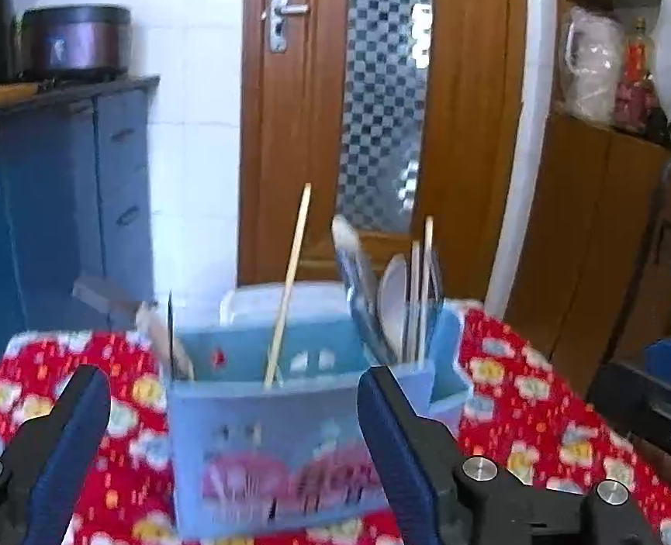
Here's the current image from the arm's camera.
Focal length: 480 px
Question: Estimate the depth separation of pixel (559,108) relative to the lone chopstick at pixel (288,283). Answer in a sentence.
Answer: My estimate is 0.92 metres.

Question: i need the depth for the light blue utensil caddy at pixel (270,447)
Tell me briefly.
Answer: Roughly 0.24 metres.

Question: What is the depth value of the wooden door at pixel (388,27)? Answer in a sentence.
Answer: It's roughly 1.27 metres from the lens.

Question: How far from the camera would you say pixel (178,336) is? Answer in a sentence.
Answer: It's 0.27 metres away.

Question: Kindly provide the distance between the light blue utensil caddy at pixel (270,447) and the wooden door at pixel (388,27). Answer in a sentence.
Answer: They're about 1.32 metres apart.

